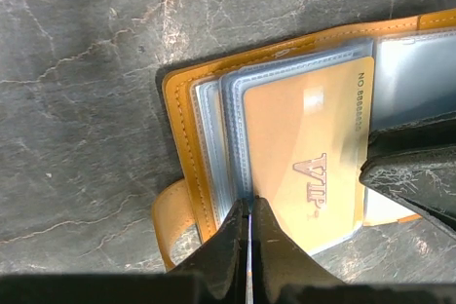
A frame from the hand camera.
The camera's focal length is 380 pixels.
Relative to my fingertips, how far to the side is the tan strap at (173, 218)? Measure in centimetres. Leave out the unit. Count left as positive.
3.0
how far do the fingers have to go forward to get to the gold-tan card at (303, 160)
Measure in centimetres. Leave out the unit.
1.5
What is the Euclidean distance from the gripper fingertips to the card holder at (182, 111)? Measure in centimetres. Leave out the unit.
4.7
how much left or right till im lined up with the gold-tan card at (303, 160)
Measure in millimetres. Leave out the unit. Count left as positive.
-21
